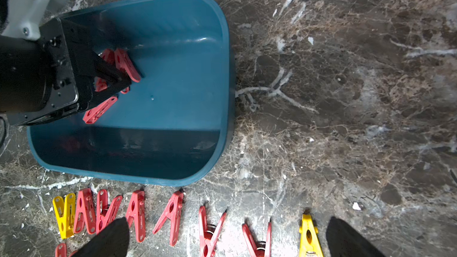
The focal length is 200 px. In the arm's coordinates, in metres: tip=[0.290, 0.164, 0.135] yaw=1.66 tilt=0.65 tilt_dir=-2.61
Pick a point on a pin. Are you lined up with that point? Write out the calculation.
Pin: at (309, 230)
Going straight down, the gripper lands at: (263, 177)
Error right in the picture ≈ 0.044 m
Error up in the picture ≈ -0.044 m
Picture right, in the arm's axes = (cos(yaw), sin(yaw)) = (cos(1.66), sin(1.66)) = (-0.089, 0.996)
Picture up, in the arm's axes = (-sin(yaw), cos(yaw)) = (-0.996, -0.089)
Move = error right × picture right + error up × picture up = 0.044 × (-0.089, 0.996) + (-0.044) × (-0.996, -0.089) = (0.040, 0.048) m
Goal = tip + move = (0.290, 0.164) + (0.040, 0.048) = (0.330, 0.212) m
Distance to move = √(0.040² + 0.048²) = 0.062 m
Lined up (within 0.02 m)? 0.062 ≥ 0.02, so no
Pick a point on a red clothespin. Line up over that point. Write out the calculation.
Red clothespin: at (208, 239)
Going straight down, the gripper lands at: (263, 177)
Error right in the picture ≈ -0.058 m
Error up in the picture ≈ -0.062 m
Picture right, in the arm's axes = (cos(yaw), sin(yaw)) = (cos(1.66), sin(1.66)) = (-0.089, 0.996)
Picture up, in the arm's axes = (-sin(yaw), cos(yaw)) = (-0.996, -0.089)
Move = error right × picture right + error up × picture up = -0.058 × (-0.089, 0.996) + (-0.062) × (-0.996, -0.089) = (0.067, -0.052) m
Goal = tip + move = (0.290, 0.164) + (0.067, -0.052) = (0.357, 0.112) m
Distance to move = √(0.067² + (-0.052)²) = 0.085 m
Lined up already (within 0.02 m)? 0.085 ≥ 0.02, so no
